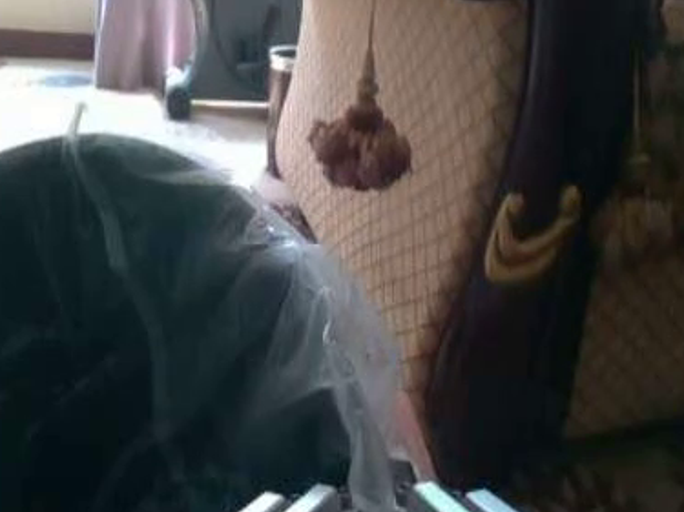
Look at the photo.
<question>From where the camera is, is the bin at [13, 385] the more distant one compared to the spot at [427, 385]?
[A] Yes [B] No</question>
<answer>B</answer>
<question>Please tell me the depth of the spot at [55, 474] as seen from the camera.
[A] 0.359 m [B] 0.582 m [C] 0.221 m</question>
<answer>C</answer>
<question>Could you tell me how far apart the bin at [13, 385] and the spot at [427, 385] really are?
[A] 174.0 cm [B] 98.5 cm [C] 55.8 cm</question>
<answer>C</answer>
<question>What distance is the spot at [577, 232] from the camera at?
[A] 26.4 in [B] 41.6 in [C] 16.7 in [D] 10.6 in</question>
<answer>A</answer>
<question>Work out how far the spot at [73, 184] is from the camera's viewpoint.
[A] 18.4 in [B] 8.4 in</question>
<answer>B</answer>
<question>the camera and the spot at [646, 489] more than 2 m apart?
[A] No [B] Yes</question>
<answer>A</answer>
